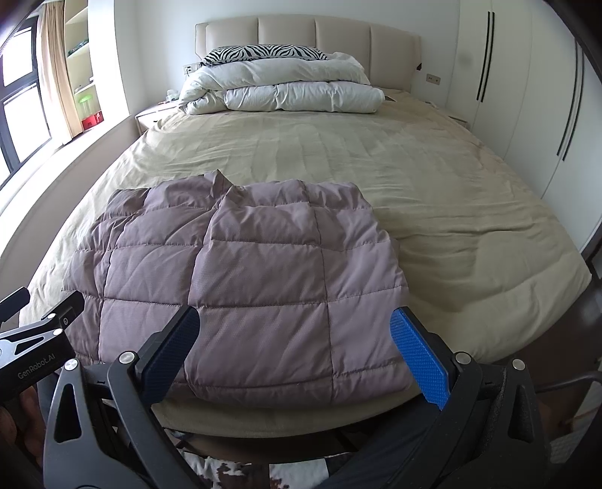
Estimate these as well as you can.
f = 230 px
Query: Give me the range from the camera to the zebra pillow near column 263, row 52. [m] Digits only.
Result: 0.783
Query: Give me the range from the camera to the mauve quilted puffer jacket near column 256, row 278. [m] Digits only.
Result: 0.226
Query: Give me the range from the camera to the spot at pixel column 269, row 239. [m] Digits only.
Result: 0.259
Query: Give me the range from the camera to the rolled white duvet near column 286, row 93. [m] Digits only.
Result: 0.860
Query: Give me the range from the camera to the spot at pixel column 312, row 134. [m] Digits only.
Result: 0.710
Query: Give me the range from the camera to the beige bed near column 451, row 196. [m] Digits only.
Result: 0.482
